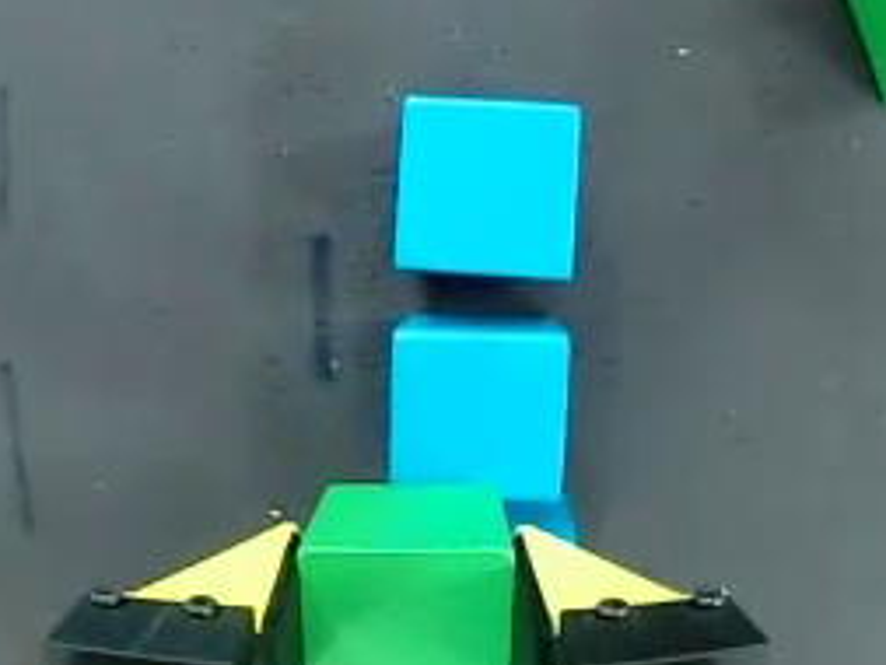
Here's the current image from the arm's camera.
Q: gripper aperture needed for the blue cube at (492, 169)?
A. 0.029 m
B. 0.007 m
C. 0.004 m
D. 0.015 m
A: A
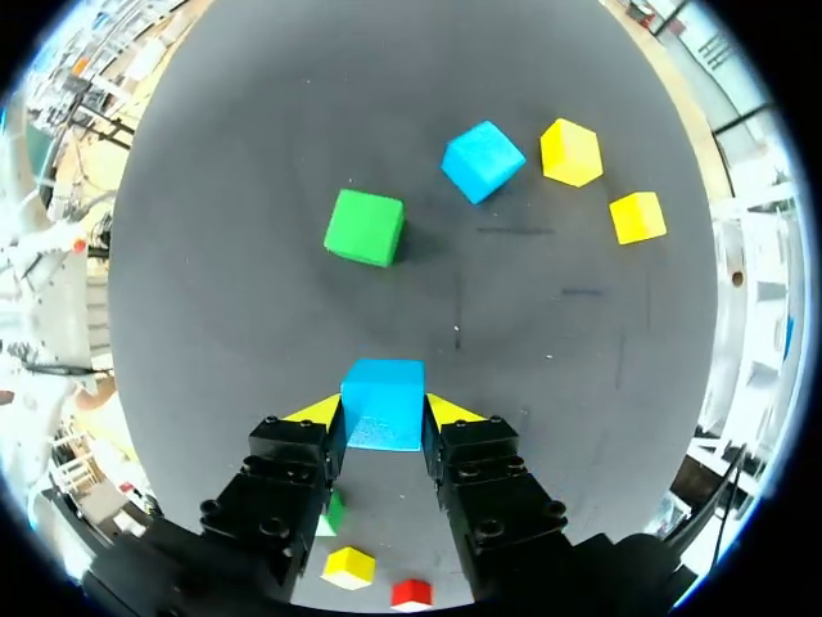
Q: gripper aperture needed for the green cube at (366, 221)?
A. 0.031 m
B. 0.053 m
A: A
